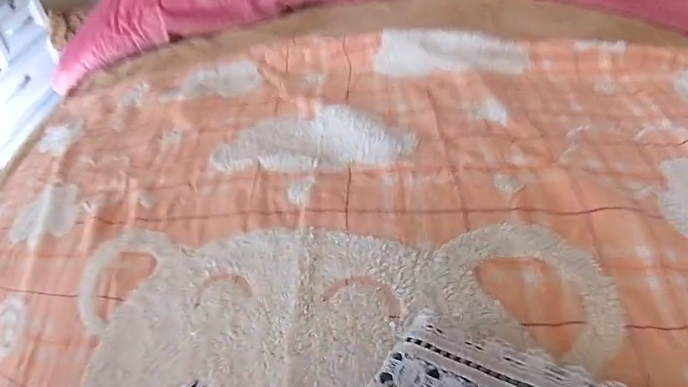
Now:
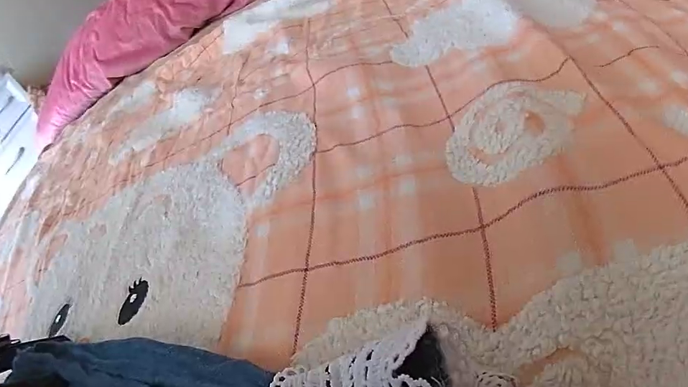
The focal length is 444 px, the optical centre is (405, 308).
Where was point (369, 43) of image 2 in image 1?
[625, 172]
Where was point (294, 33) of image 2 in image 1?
[505, 98]
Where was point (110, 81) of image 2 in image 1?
[169, 35]
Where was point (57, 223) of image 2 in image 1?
[123, 226]
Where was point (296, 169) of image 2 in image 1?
[615, 342]
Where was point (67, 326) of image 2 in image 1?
out of view
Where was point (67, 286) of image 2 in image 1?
[184, 354]
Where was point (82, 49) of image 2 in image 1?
out of view
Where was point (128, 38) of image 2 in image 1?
out of view
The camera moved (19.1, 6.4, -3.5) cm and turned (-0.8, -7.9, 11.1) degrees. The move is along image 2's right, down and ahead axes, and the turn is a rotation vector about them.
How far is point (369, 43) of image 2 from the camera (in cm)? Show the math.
Same point in image 1: (625, 172)
Lens distortion: too large to triangulate
Depth by eye ≈ 27.8 cm
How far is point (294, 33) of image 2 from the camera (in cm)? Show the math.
Same point in image 1: (505, 98)
Lens distortion: too large to triangulate
Depth by eye ≈ 34.8 cm
